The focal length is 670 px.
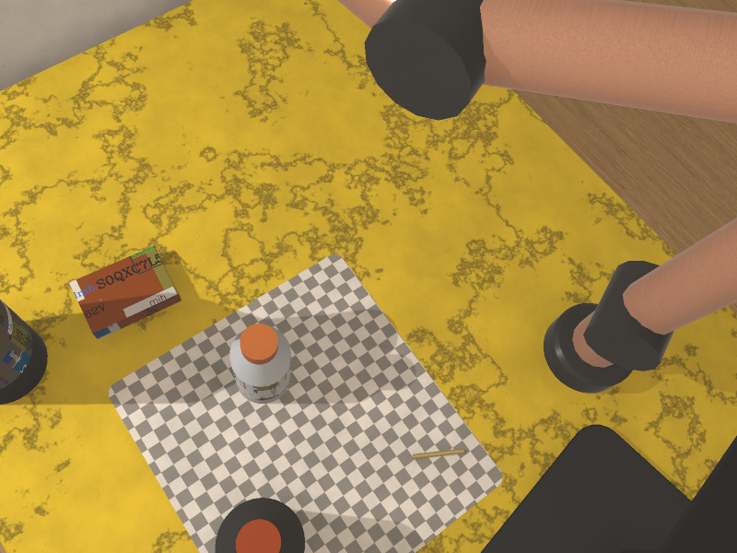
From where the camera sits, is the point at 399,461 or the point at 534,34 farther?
the point at 399,461

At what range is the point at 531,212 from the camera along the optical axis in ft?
2.400

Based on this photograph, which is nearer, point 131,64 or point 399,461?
point 399,461

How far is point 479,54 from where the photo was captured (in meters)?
0.335

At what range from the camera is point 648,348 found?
1.756 ft

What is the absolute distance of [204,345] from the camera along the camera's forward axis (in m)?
0.631

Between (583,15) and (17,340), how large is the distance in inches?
18.91

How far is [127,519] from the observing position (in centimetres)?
56.5

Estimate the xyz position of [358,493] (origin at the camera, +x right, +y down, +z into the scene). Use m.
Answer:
(-0.009, 0.194, 0.595)

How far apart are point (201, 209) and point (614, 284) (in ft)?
1.339

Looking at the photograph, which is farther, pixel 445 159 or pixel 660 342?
pixel 445 159

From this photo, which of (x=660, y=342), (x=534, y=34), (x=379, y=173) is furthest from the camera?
(x=379, y=173)

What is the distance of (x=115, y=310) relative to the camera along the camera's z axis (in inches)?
24.16

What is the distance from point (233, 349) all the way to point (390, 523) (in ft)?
0.685

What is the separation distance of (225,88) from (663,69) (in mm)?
543

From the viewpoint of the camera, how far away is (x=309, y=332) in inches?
25.51

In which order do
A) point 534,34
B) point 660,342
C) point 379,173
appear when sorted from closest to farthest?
point 534,34 < point 660,342 < point 379,173

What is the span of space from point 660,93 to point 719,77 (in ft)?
0.083

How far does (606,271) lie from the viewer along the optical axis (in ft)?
2.341

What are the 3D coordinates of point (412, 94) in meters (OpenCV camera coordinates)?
(0.024, -0.100, 0.365)

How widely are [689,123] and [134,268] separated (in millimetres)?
1583

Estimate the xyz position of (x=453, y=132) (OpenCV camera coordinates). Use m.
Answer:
(0.098, -0.165, 0.762)

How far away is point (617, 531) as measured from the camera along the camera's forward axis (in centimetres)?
59.8
